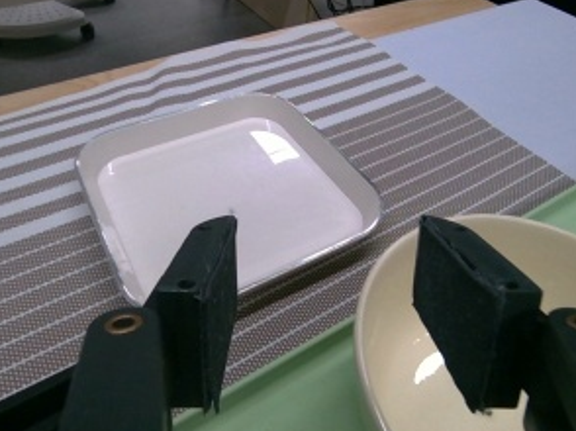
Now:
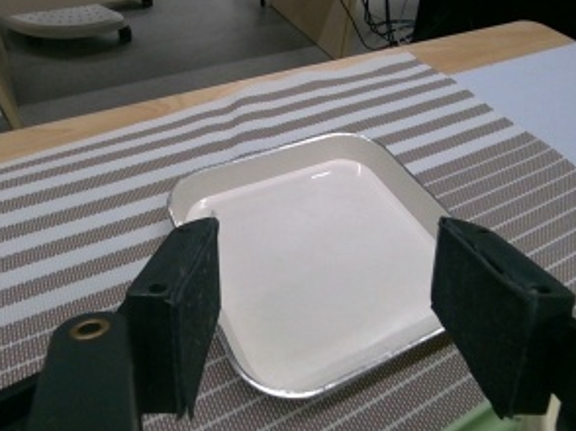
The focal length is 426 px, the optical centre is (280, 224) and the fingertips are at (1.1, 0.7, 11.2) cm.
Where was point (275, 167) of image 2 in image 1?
[185, 127]
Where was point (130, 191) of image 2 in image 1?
[47, 155]
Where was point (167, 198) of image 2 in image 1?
[76, 160]
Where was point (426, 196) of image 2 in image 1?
[330, 148]
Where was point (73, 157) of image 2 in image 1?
out of view
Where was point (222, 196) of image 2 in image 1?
[133, 156]
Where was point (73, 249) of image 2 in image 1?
out of view
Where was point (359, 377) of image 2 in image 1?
[259, 294]
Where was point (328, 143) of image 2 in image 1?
[239, 104]
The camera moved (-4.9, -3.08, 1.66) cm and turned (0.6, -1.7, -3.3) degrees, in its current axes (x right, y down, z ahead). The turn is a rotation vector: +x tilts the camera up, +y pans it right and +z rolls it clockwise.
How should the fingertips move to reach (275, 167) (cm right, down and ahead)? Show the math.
In image 1: (185, 127)
Lens distortion: small
Corrected for the turn = (185, 127) rotated by (-0.6, 1.7, 3.3) degrees = (204, 127)
Parallax in x = 204 − 275 = -71 px
Pixels from centre = 204 − 280 = -76 px
Depth = (focal length × move right − pixels from centre × move ahead) ÷ parallax = (426 × (-4.9) − (-76) × 1.66) ÷ (-71) = (-2087.4 − (-126.16)) ÷ (-71) = -1961.24 ÷ (-71) = 27.6 cm
Right of the camera = (x − centre x) × depth ÷ focal length = (275 − 280) × 27.6 ÷ 426 = -0.3 cm
Down from the camera = (y − centre y) × depth ÷ focal length = (167 − 224) × 27.6 ÷ 426 = -3.7 cm
Offset = (right, down, depth) − fingertips = (-0.3, -3.7, 27.6) − (1.1, 0.7, 11.2) = (-1.4, -4.4, 16.4) cm
Between the fingers? no
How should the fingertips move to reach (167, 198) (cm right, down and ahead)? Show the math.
In image 1: (76, 160)
Lens distortion: small
Corrected for the turn = (76, 160) rotated by (-0.6, 1.7, 3.3) degrees = (95, 154)
Parallax in x = 95 − 167 = -72 px
Pixels from centre = 95 − 280 = -185 px
Depth = (focal length × move right − pixels from centre × move ahead) ÷ parallax = (426 × (-4.9) − (-185) × 1.66) ÷ (-72) = (-2087.4 − (-307.1)) ÷ (-72) = -1780.3 ÷ (-72) = 24.7 cm
Right of the camera = (x − centre x) × depth ÷ focal length = (167 − 280) × 24.7 ÷ 426 = -6.6 cm
Down from the camera = (y − centre y) × depth ÷ focal length = (198 − 224) × 24.7 ÷ 426 = -1.5 cm
Offset = (right, down, depth) − fingertips = (-6.6, -1.5, 24.7) − (1.1, 0.7, 11.2) = (-7.7, -2.2, 13.5) cm
Between the fingers? no
